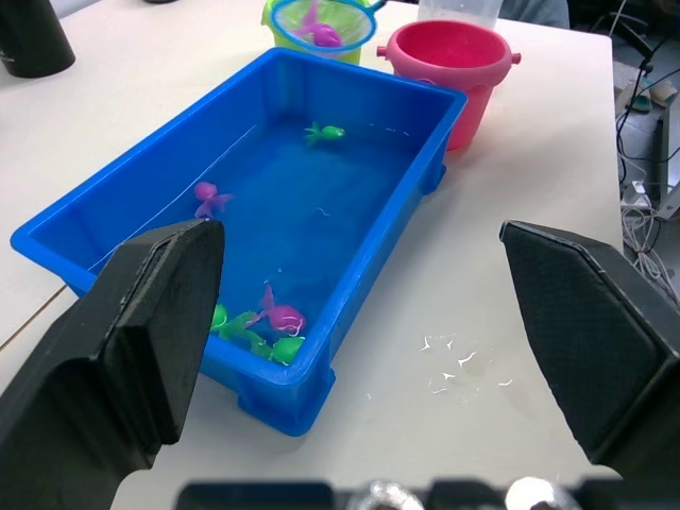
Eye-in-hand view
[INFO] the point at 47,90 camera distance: 51.4 cm
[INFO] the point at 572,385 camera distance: 7.4 cm
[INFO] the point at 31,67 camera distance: 52.6 cm
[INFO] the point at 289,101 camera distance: 42.9 cm
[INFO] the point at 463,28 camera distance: 43.2 cm
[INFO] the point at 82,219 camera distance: 26.7 cm
